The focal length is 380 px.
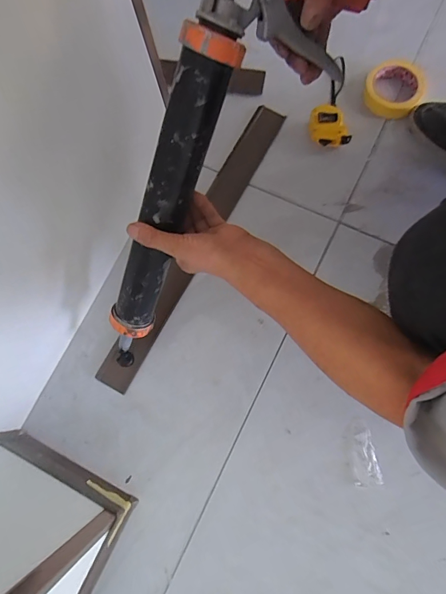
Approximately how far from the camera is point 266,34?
36.1 cm

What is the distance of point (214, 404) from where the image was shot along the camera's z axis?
2.008ft

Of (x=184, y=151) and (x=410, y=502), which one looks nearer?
(x=184, y=151)

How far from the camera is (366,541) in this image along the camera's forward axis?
55.4cm

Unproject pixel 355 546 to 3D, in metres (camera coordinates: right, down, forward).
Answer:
(0.194, 0.366, 0.554)

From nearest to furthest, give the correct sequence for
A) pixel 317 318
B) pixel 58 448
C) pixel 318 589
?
pixel 317 318 < pixel 318 589 < pixel 58 448

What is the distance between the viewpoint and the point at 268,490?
22.59 inches

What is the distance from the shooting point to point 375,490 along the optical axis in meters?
0.560

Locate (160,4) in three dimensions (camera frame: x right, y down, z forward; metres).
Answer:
(-0.146, -0.684, 0.885)

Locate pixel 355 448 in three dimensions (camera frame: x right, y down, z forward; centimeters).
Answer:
(20.2, 23.1, 57.6)

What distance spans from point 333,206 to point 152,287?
1.194ft

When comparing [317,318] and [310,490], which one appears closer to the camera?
[317,318]

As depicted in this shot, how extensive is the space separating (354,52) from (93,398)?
2.825ft

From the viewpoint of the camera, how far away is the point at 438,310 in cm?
27.1

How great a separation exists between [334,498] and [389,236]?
431 mm

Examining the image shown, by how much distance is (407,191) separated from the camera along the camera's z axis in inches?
26.53

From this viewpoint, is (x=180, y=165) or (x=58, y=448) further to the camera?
(x=58, y=448)

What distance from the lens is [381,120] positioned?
0.712m

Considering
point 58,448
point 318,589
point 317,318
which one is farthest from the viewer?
point 58,448

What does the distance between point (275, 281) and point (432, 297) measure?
152mm

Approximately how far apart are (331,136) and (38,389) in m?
0.657

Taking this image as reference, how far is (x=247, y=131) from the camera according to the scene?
0.710 metres

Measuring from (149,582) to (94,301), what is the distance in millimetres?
435
